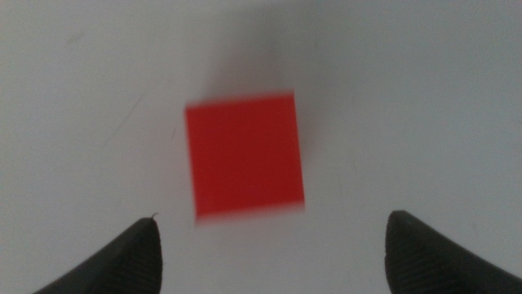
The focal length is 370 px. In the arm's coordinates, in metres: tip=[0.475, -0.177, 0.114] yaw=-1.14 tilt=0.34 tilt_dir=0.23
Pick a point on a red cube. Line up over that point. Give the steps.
Red cube: at (243, 155)
Where the gripper would land: (266, 208)
Offset right in the picture ≈ -0.009 m
Offset up in the picture ≈ 0.024 m
Picture right, in the arm's axes = (cos(yaw), sin(yaw)) = (cos(-1.14), sin(-1.14)) = (0.418, -0.909)
Picture up, in the arm's axes = (-sin(yaw), cos(yaw)) = (0.909, 0.418)
Move = offset right × picture right + offset up × picture up = -0.009 × (0.418, -0.909) + 0.024 × (0.909, 0.418) = (0.018, 0.018) m
Target = tip + move = (0.475, -0.177) + (0.018, 0.018) = (0.493, -0.159) m
Distance to move = √(0.018² + 0.018²) = 0.025 m
Lined up to begin with (within 0.02 m)? 0.025 ≥ 0.02, so no
